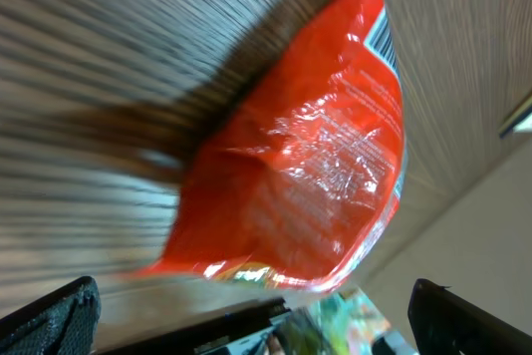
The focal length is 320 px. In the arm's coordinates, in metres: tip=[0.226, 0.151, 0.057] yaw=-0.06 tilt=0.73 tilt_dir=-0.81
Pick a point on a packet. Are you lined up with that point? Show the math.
Packet: at (307, 166)
Going straight down, the gripper lands at: (203, 215)
Error right in the image ≈ 0.041 m
Error up in the image ≈ 0.004 m
Image right, in the arm's axes = (cos(yaw), sin(yaw)) = (cos(-0.06), sin(-0.06)) = (0.998, -0.060)
Image up, in the arm's axes = (-sin(yaw), cos(yaw)) = (0.060, 0.998)
Move = error right * image right + error up * image up = 0.041 * (0.998, -0.060) + 0.004 * (0.060, 0.998) = (0.041, 0.002) m
New position = tip + move = (0.226, 0.151) + (0.041, 0.002) = (0.267, 0.153) m
Length of the move = sqrt(0.041^2 + 0.002^2) = 0.041 m
Lined up (within 0.02 m)? 0.041 >= 0.02, so no
